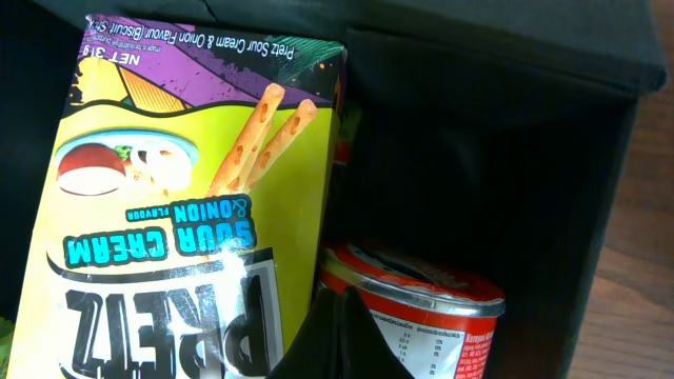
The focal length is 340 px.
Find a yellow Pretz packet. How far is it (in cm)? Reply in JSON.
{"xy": [172, 257], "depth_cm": 10.0}
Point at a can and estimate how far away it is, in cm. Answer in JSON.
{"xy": [436, 305], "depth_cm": 9.7}
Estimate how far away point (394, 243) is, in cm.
16.5
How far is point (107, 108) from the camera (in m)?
0.105
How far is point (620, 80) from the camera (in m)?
0.088
